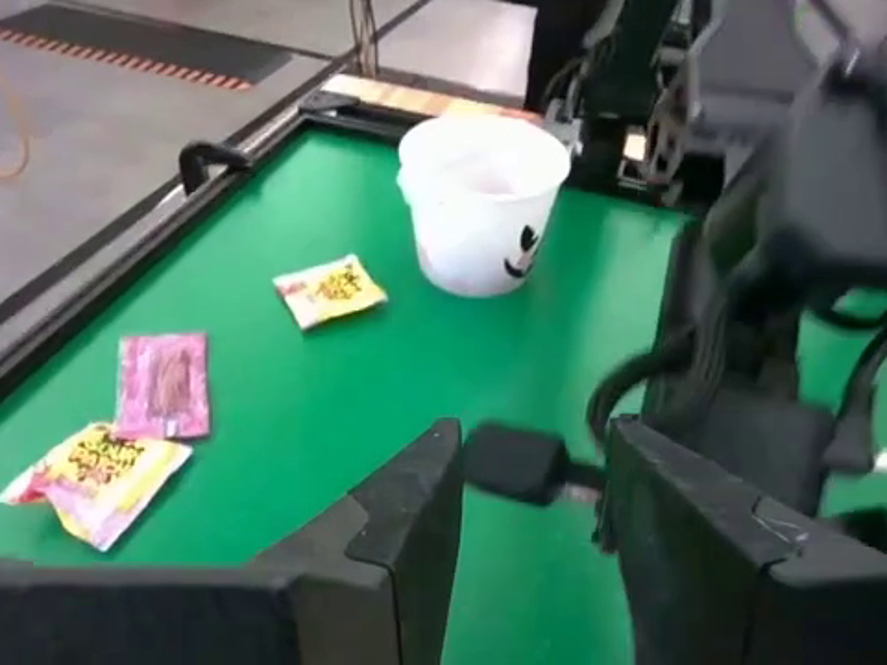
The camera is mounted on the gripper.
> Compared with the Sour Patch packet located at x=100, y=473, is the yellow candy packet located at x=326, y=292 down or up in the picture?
up
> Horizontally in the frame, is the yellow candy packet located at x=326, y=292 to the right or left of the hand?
left
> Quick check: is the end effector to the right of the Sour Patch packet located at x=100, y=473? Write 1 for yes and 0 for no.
1
